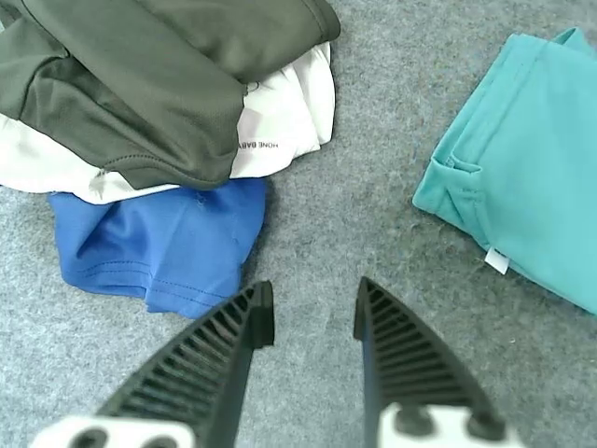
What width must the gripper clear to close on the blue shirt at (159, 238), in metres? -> 0.071 m
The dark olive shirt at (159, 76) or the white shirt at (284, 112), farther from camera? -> the white shirt
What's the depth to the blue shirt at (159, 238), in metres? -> 0.253 m
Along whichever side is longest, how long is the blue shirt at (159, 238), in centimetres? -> 12.1 cm
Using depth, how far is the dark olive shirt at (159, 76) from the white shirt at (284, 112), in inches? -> 3.1 in
